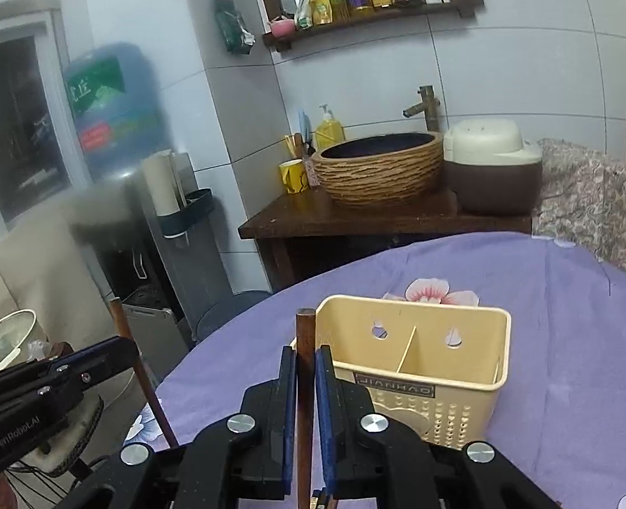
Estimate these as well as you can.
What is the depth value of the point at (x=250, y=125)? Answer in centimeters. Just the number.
105.5
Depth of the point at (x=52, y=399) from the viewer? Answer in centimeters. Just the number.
10.1
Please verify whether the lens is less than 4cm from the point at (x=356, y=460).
No
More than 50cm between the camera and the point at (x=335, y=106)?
Yes
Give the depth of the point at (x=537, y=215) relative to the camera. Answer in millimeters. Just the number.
664
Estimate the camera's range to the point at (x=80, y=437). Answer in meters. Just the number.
0.498
